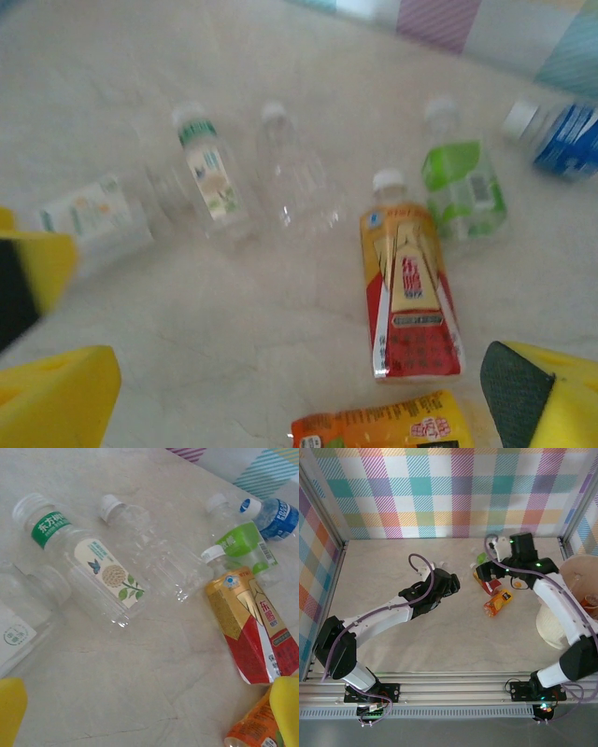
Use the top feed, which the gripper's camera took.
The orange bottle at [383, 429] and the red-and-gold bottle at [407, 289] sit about 3.9 inches from each other.
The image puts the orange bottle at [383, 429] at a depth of 10.0 inches.
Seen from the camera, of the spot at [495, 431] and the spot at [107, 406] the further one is the spot at [495, 431].
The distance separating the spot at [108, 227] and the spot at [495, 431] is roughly 14.9 inches.
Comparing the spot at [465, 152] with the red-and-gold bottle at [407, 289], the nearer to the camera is the red-and-gold bottle at [407, 289].
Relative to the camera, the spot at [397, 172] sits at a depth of 13.4 inches.
